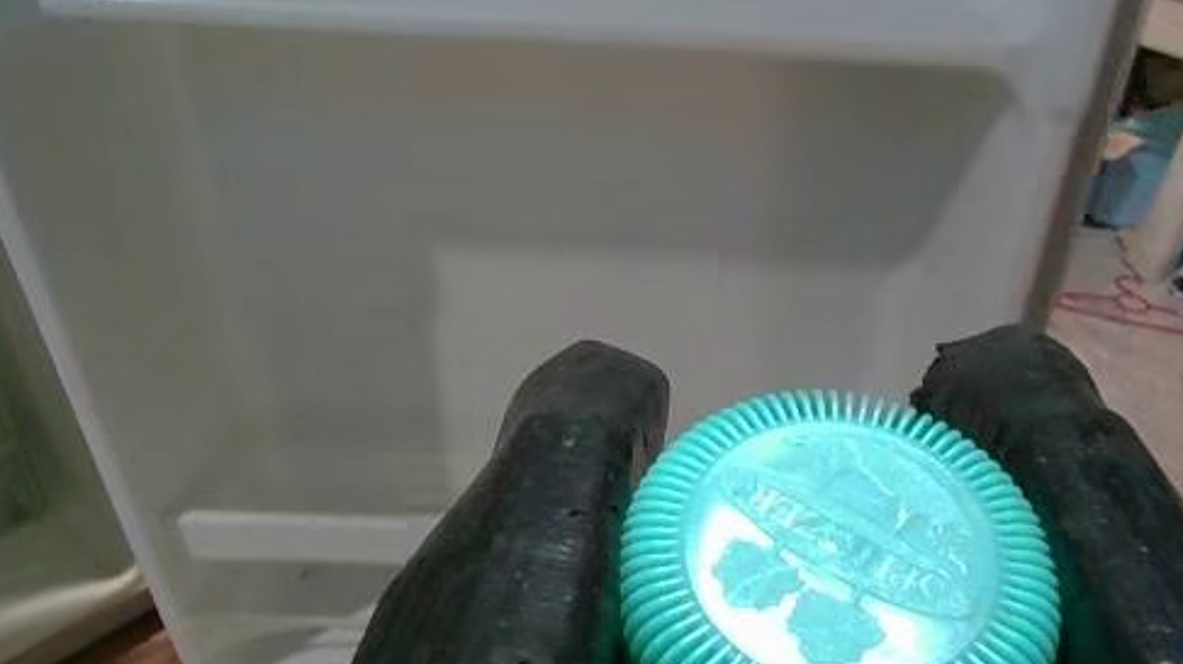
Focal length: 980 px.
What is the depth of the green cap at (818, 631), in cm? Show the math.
True size: about 2.9 cm
Endpoints: (626, 631), (1057, 631)
Size in the image = 1057 - 626 = 431 px
Depth = focal length * true size / size in the image = 980 * 2.9 / 431 = 6.6 cm
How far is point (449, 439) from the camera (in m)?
0.495
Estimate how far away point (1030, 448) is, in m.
0.076
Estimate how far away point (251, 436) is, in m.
0.444
